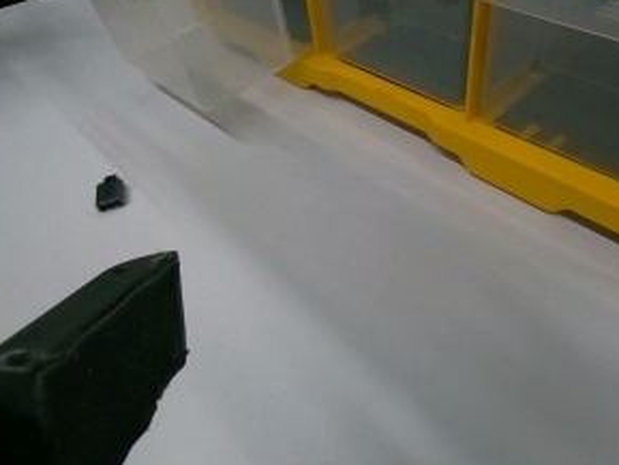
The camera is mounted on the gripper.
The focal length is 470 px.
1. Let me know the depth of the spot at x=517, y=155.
Around 8.6 in
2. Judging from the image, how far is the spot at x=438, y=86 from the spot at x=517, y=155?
Around 2.4 in
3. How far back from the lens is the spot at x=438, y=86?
Around 9.8 in
